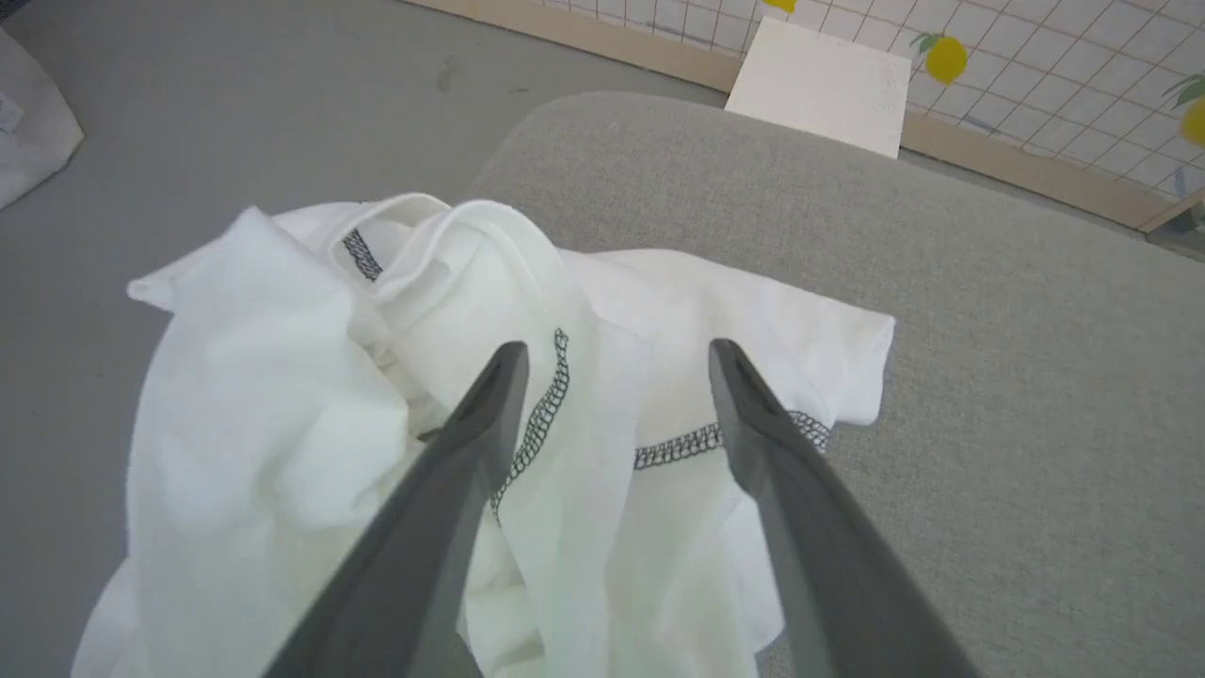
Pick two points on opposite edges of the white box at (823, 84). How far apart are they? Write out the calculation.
True span: about 23.1 cm
Opposite edges: (744, 62), (904, 108)
Span in pixels = sqrt((904 - 744)^2 + (108 - 62)^2) = 166 px
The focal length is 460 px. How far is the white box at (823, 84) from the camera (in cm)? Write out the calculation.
Depth = focal length * true span / span in pixels = 460 * 23.1 / 166 = 64.0 cm
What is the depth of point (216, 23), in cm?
103.1
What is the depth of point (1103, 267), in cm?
25.4
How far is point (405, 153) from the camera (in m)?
0.819
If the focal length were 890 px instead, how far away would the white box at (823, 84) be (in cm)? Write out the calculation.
Depth = focal length * true span / span in pixels = 890 * 23.1 / 166 = 123.8 cm
